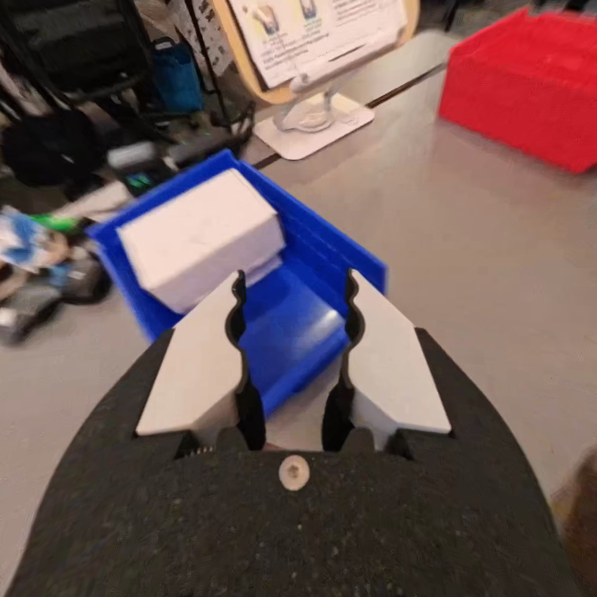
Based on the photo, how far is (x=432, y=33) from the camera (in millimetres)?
693

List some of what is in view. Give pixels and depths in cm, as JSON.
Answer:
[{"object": "shut white mailer box", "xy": [200, 235], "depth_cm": 26.8}, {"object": "blue bin", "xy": [326, 239], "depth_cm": 28.3}, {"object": "paper sheet", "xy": [317, 40], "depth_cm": 36.1}]

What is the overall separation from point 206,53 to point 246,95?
49.8cm

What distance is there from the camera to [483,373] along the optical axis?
27.7cm

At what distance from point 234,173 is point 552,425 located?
0.438m

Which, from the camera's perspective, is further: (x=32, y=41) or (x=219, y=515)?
(x=32, y=41)

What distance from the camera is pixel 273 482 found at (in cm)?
4.8

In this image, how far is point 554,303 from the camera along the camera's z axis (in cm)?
30.4

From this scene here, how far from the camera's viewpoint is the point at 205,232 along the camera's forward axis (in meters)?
0.269

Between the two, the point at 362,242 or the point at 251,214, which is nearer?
the point at 251,214

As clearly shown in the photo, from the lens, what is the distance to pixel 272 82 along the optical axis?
351 mm

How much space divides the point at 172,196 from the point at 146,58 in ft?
4.876

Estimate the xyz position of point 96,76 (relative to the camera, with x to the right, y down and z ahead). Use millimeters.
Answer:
(-982, -1079, 1218)

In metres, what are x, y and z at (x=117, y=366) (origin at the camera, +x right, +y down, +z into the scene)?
(-0.238, 0.090, 0.330)

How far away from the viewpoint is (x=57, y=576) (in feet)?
0.129

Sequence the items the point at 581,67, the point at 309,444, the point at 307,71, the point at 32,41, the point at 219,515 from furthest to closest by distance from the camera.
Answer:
the point at 32,41, the point at 581,67, the point at 307,71, the point at 309,444, the point at 219,515

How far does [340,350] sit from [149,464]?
242 mm

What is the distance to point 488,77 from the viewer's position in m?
0.397
